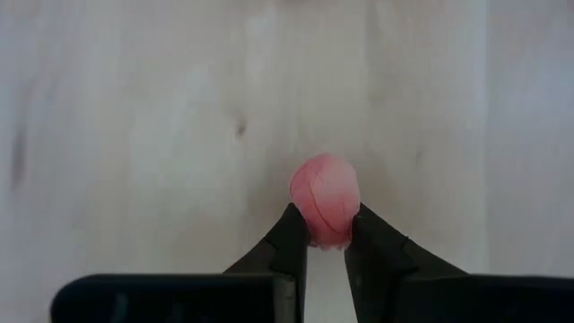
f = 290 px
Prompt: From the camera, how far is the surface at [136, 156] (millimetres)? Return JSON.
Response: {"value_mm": 111}

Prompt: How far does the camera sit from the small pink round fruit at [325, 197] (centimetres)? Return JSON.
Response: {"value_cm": 9.3}

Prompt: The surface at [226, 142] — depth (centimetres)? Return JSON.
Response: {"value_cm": 11.2}

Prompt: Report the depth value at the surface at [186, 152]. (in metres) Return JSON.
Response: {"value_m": 0.112}

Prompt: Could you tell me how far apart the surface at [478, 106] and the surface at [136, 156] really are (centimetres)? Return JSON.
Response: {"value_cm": 13.5}

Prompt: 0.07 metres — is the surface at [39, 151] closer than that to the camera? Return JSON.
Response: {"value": false}

